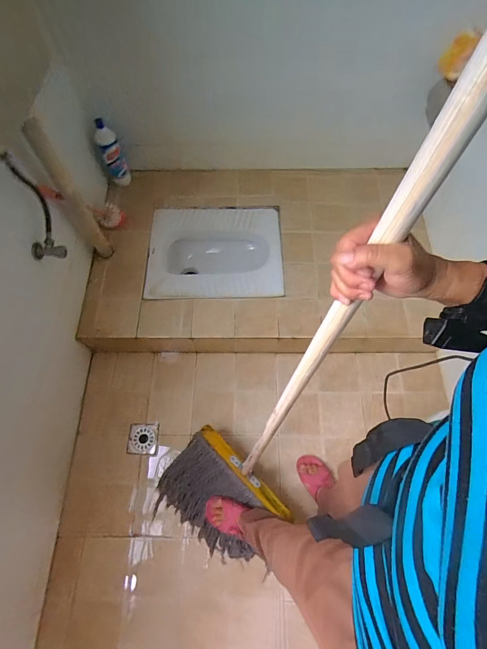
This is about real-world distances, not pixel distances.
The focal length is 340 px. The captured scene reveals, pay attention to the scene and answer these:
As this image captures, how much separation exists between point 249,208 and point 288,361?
0.636 meters

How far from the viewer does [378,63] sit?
862 mm

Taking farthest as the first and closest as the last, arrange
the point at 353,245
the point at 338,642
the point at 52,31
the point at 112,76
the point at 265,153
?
the point at 265,153 → the point at 112,76 → the point at 52,31 → the point at 338,642 → the point at 353,245

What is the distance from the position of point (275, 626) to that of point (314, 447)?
492 mm

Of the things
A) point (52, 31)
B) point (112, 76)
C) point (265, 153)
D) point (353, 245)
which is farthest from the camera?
point (265, 153)

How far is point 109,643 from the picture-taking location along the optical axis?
0.937 metres

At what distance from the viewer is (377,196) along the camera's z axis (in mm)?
1306

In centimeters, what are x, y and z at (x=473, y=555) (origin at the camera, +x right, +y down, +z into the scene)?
(10.4, 10.5, 15.2)

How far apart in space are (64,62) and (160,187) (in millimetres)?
463

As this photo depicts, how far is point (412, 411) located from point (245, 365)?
1.993 ft

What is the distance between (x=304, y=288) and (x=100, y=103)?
971 millimetres

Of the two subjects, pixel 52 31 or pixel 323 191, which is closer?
pixel 52 31

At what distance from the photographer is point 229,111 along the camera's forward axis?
114.1 cm

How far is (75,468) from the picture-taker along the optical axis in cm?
106.8

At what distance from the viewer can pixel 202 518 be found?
103.9 centimetres

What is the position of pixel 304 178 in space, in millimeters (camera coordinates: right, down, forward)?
(262, -622, 1431)

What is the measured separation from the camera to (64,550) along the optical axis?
3.288 ft

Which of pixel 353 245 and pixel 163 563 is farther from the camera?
pixel 163 563

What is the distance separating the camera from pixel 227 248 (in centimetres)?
140.2

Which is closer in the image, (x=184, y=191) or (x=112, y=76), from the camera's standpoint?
(x=112, y=76)

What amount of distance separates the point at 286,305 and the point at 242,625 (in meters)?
0.951

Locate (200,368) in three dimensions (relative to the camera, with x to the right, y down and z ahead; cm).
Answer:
(-16.4, 16.6, 127.2)

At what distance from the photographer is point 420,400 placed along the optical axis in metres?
1.158
